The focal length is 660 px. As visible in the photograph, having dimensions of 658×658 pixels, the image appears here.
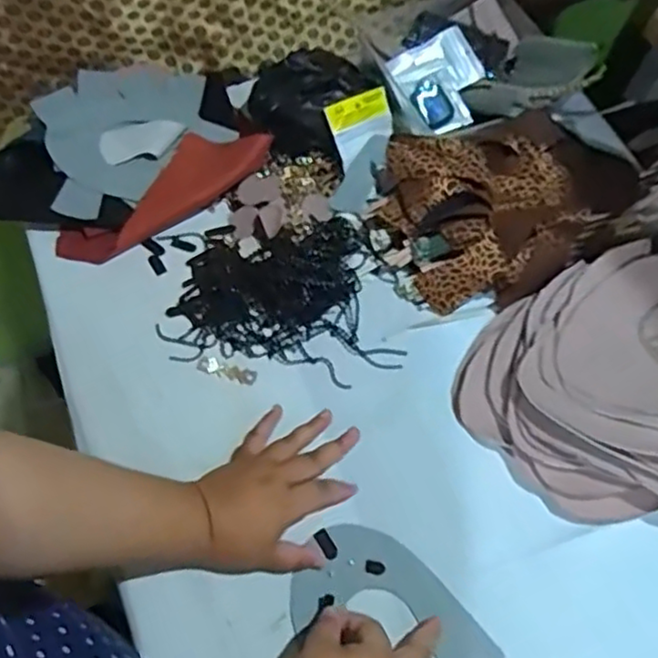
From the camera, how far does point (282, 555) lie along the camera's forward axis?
59.0 centimetres

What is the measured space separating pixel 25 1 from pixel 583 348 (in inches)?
27.52

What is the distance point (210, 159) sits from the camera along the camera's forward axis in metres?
0.728

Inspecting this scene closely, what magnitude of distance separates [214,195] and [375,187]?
0.179 m

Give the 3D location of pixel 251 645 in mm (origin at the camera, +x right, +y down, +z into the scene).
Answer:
(-70, 268, 575)

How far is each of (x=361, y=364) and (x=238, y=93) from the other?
1.291 feet

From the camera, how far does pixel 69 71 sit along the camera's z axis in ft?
2.654

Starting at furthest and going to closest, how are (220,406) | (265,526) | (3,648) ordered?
(220,406) > (265,526) > (3,648)

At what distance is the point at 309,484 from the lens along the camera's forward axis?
59.1 centimetres

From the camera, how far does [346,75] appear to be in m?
0.760

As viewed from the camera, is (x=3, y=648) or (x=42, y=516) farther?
(x=42, y=516)

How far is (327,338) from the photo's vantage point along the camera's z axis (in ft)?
2.287

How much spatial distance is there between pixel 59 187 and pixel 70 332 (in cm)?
17.1

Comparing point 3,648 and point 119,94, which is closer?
point 3,648

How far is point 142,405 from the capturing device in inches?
25.44

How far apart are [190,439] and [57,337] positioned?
0.608 ft

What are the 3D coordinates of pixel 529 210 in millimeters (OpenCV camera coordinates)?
(193, -120, 689)

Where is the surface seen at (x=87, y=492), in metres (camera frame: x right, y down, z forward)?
(-0.169, 0.113, 0.447)

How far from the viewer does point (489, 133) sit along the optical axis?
0.728 meters

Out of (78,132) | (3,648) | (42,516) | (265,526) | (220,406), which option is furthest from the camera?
(78,132)

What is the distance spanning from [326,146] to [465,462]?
1.227 ft

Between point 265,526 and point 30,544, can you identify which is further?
point 265,526

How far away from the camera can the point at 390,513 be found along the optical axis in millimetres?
632
